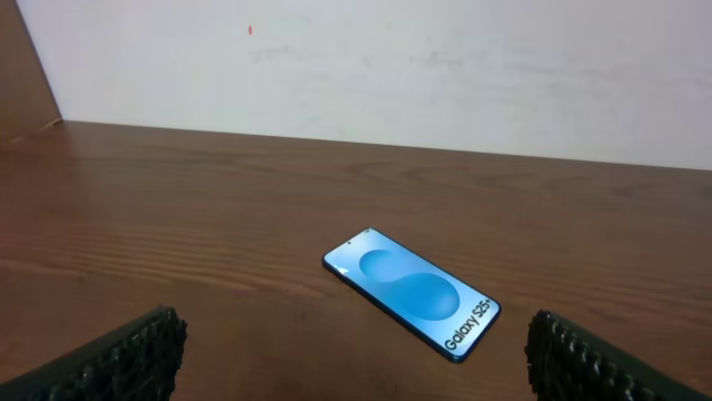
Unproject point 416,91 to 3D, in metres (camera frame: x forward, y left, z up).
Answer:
(0.558, -0.089, 0.168)

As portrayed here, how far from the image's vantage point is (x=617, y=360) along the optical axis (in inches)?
2.62

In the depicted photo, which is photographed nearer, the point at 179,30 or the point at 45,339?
the point at 45,339

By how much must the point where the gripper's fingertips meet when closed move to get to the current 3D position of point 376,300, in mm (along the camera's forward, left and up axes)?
(217, -16, -52)

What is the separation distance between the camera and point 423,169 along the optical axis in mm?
543

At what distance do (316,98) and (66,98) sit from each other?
41.0cm

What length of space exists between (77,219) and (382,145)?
0.423 metres

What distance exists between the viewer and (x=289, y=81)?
1.816 ft

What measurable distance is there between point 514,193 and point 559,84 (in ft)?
0.644

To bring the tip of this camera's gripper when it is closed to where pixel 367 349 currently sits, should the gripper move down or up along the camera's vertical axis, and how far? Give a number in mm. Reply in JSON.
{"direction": "down", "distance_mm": 80}

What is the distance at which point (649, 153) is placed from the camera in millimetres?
604

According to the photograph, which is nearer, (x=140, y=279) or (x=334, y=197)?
(x=140, y=279)

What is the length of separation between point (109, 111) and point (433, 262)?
57.7cm

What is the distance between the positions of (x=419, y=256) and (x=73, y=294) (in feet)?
1.012

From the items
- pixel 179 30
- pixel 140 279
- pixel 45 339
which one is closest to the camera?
pixel 45 339

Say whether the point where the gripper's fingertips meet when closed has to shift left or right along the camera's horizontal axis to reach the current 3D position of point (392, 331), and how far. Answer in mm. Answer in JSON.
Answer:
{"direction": "right", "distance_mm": 28}

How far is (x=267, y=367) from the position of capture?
0.258 meters

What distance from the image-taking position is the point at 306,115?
1.906ft

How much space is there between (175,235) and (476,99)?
46.3cm

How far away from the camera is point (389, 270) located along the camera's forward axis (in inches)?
13.57

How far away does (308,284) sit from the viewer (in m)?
0.330

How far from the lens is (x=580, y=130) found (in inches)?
23.08

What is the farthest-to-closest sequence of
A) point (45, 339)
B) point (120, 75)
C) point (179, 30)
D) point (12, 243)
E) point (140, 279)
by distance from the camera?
1. point (120, 75)
2. point (179, 30)
3. point (12, 243)
4. point (140, 279)
5. point (45, 339)

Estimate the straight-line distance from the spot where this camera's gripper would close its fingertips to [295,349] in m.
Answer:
0.199

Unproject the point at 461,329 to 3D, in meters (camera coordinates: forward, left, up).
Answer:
(0.290, -0.082, -0.103)

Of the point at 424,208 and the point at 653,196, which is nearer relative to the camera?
the point at 424,208

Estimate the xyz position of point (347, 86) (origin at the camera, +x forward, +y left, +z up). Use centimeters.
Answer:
(55.5, 1.7, 17.6)
